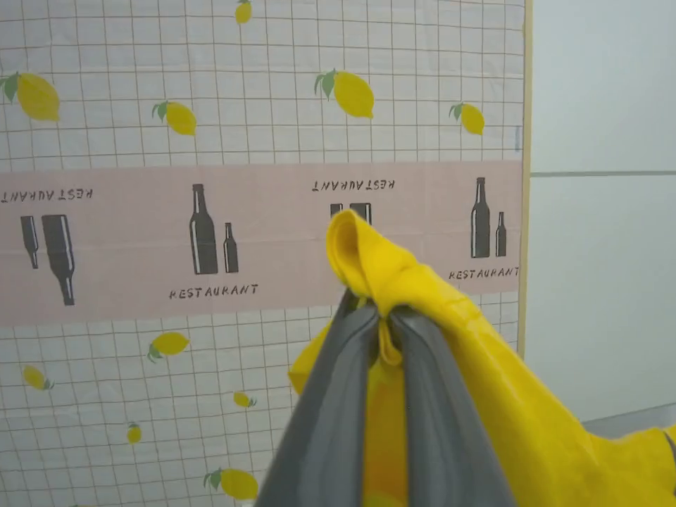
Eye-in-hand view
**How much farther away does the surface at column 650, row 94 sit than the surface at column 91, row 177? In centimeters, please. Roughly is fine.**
21

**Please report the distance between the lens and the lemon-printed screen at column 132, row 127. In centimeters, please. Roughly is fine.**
66

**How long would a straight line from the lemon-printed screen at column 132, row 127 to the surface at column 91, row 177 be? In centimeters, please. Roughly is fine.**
12

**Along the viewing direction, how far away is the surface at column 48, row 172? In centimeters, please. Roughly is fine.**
66

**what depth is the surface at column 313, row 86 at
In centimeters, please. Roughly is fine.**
66

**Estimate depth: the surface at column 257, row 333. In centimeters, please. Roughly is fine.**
74

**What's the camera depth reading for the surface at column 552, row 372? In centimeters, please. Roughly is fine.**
101

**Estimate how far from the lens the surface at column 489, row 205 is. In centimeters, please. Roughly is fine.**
73

